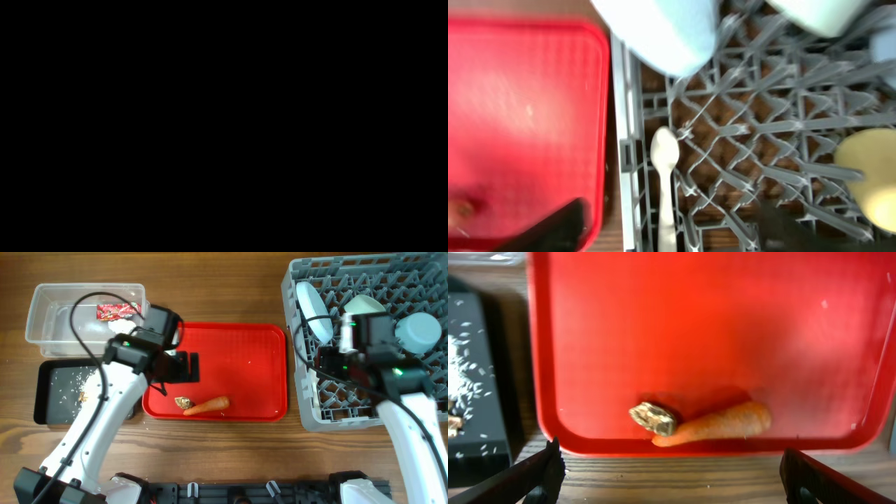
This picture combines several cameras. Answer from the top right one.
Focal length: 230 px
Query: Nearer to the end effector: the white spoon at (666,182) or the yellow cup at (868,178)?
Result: Closest is the white spoon.
